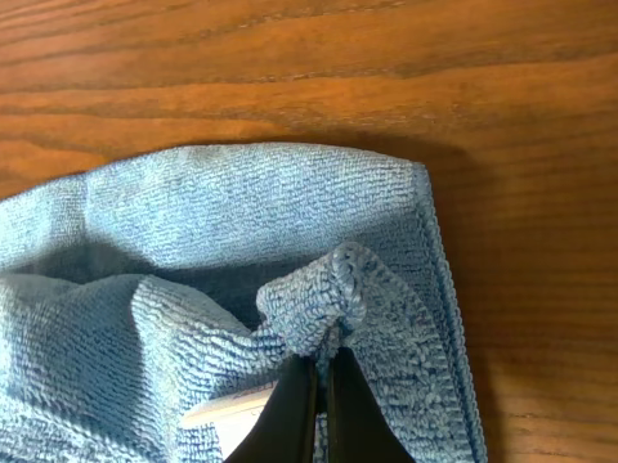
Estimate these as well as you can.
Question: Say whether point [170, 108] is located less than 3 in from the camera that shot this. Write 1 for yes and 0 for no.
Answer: 0

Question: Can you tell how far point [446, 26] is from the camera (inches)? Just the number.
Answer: 5.4

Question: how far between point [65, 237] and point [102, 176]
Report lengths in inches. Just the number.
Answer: 1.4

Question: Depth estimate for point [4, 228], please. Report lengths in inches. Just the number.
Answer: 8.1

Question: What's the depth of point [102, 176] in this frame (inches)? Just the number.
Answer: 7.2

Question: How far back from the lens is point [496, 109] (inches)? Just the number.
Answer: 5.0

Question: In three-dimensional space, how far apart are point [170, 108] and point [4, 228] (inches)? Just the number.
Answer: 4.2

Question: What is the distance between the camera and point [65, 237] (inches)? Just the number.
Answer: 7.5

